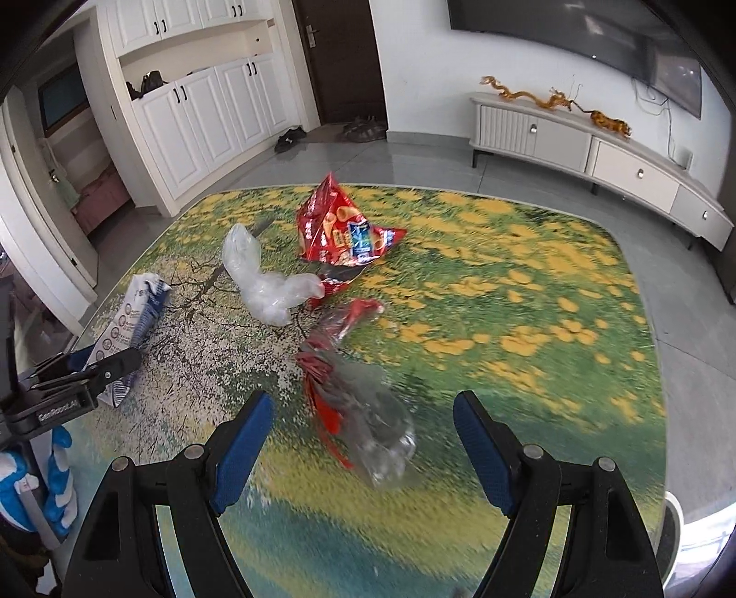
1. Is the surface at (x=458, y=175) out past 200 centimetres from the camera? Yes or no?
no
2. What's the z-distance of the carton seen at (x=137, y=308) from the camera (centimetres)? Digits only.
20.4
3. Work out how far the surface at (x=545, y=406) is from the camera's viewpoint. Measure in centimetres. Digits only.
12.8
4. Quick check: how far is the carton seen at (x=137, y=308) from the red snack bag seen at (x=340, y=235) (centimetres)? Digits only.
20.1
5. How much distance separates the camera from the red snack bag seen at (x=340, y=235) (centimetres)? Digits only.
19.6
